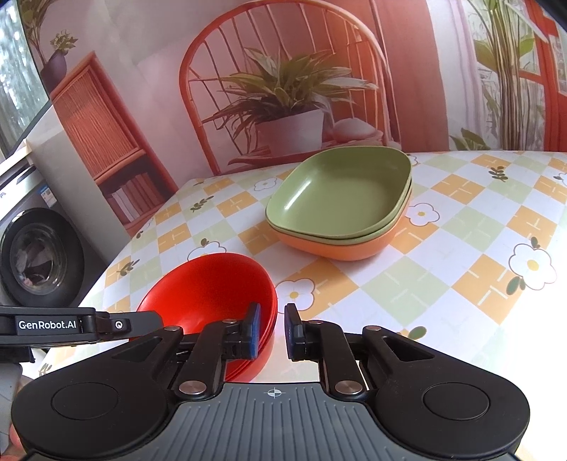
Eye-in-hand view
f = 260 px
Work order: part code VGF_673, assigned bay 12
- From the camera's point of view, is the spot at pixel [183, 346] or the spot at pixel [183, 144] farther away?
- the spot at pixel [183, 144]
- Which object lies further away from the lens, the spot at pixel [277, 138] or the spot at pixel [76, 184]?
- the spot at pixel [76, 184]
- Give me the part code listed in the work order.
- VGF_673
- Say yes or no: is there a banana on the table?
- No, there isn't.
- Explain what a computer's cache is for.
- A cache keeps frequently used data close at hand so it can be accessed faster.
- How far is the spot at pixel [414, 306] from where the picture was taken?
- about 18.5 centimeters
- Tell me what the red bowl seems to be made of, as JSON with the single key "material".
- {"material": "plastic"}
- between the tabletop at [460, 227] and the spot at pixel [76, 84] which is further from camera
- the spot at pixel [76, 84]
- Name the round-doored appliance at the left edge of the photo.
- It looks like a front-loading washing machine.
